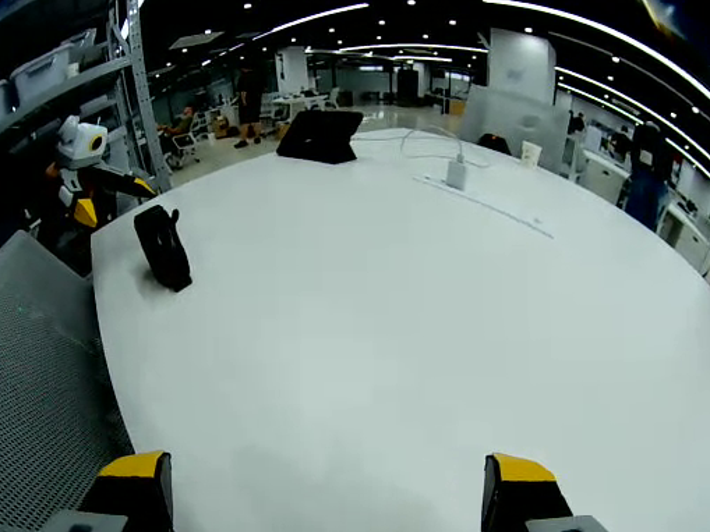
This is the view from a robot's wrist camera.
**Question:** Q: distance between the spot at (526, 107) and the spot at (413, 496)?
A: 131.3 cm B: 1346.8 cm C: 619.9 cm D: 285.3 cm
**Answer:** A

**Question:** If I'm looking through this camera, how far away is the spot at (288, 341)?
A: 76.3 cm B: 42.5 cm C: 23.7 cm
**Answer:** C

**Question:** I need to know: is the spot at (406, 159) over 200 cm from the camera?
A: No B: Yes
**Answer:** A

**Question:** Is the spot at (526, 107) nearer the camera than the spot at (200, 302), or is it the reverse?
A: the spot at (200, 302) B: the spot at (526, 107)
**Answer:** A

